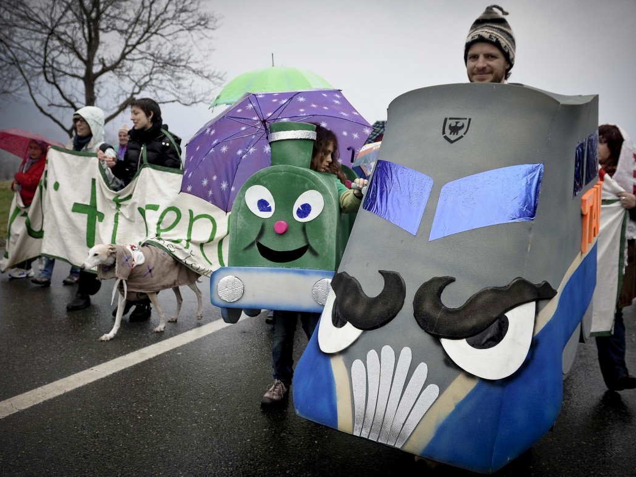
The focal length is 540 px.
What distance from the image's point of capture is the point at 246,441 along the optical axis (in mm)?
2932

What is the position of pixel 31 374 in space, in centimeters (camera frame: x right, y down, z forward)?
(-200, 95, 380)

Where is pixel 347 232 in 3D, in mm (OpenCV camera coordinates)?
(183, -38, 3315)

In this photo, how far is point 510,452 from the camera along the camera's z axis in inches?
73.8

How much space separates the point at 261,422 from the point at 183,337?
1.95 meters

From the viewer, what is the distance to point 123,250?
193 inches

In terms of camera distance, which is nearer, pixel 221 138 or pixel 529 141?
pixel 529 141

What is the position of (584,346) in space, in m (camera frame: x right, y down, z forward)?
(2.64, 1.06, 5.23)

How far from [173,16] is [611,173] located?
1770cm

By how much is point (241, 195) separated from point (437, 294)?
1.48 m

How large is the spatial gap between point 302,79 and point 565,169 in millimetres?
5837

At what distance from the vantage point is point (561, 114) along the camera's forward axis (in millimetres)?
2194

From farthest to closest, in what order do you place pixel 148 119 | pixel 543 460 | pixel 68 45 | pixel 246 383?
pixel 68 45, pixel 148 119, pixel 246 383, pixel 543 460

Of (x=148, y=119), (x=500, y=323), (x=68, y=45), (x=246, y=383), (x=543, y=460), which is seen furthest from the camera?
(x=68, y=45)

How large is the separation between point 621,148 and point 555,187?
1980mm

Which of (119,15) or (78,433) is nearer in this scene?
(78,433)

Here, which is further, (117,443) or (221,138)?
(221,138)

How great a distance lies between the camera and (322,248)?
302cm

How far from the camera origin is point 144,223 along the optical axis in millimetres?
6066

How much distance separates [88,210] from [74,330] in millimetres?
1970

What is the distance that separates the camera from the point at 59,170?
6.55m

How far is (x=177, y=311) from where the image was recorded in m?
5.55

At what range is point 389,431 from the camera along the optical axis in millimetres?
1967
